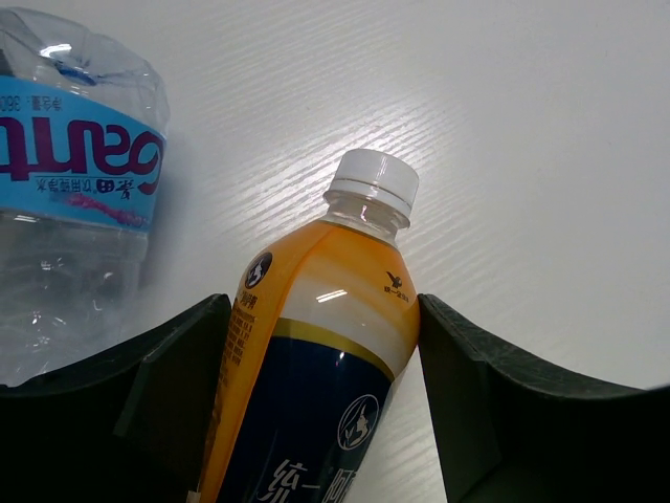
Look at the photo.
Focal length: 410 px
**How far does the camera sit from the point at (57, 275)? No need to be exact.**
roughly 5 inches

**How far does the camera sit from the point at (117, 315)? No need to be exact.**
roughly 7 inches

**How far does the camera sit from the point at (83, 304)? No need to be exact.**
roughly 6 inches

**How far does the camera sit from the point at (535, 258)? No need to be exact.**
roughly 8 inches

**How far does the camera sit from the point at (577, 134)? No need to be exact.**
roughly 8 inches

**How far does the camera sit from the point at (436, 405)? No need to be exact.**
roughly 5 inches

